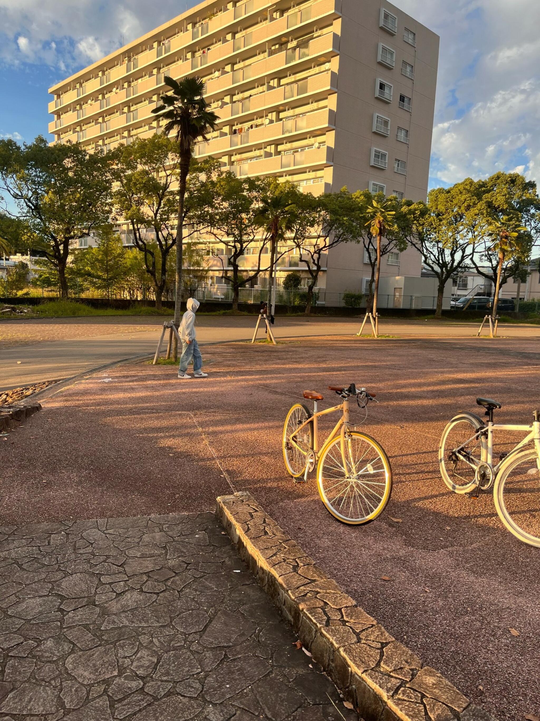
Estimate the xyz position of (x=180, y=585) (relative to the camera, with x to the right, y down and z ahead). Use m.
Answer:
(-0.55, 1.37, 3.04)

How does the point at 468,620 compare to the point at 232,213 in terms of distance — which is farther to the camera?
the point at 232,213

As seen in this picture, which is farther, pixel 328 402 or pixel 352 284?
pixel 352 284

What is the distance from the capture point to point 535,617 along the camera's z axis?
2.83 m

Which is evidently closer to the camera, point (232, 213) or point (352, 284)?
point (232, 213)

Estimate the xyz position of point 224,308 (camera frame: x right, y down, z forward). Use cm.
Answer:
(-384, -437, 4197)

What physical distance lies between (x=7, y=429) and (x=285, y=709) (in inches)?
216

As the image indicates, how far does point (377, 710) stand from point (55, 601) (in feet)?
6.06

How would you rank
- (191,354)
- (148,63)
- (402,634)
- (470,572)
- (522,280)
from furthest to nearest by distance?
(148,63) > (522,280) > (191,354) > (470,572) > (402,634)

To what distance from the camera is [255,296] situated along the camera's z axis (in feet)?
138

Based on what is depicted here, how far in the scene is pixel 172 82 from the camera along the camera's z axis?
54.4ft

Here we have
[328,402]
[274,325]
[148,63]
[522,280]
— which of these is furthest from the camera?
[148,63]

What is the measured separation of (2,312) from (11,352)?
51.7 ft

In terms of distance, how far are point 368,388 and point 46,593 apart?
7.41 meters

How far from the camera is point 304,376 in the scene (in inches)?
422

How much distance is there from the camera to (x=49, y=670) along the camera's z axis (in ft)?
7.57

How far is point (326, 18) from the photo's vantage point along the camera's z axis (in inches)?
1645

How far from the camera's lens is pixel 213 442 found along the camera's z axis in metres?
6.08

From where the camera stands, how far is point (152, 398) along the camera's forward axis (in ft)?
27.7

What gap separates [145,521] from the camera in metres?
3.94

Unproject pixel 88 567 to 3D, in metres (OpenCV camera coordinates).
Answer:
(-1.17, 1.34, 3.21)

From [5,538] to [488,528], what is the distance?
3679 mm

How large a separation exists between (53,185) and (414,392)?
3003 cm
